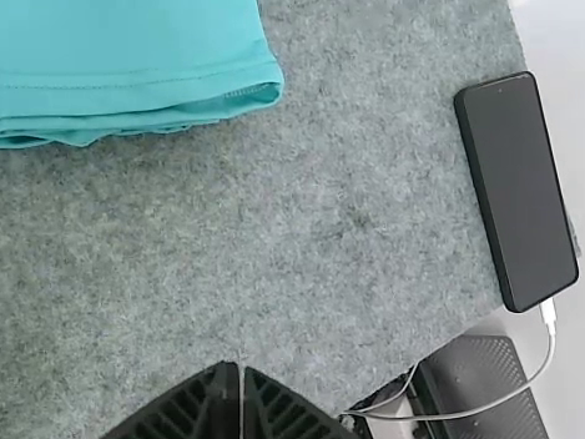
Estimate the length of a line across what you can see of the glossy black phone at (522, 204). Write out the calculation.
Real size ≈ 16.5 cm
Edge pixels: (492, 81), (546, 298)
Apparent size = sqrt((546 - 492)^2 + (298 - 81)^2) = 224 px
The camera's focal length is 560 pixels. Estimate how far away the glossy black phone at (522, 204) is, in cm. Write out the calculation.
Depth = focal length * real size / apparent size = 560 * 16.5 / 224 = 41.2 cm
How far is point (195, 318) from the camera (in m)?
0.29
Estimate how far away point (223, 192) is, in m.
0.30
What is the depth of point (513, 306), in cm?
41.1
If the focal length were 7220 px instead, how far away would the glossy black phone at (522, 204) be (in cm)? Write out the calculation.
Depth = focal length * real size / apparent size = 7220 * 16.5 / 224 = 531.8 cm
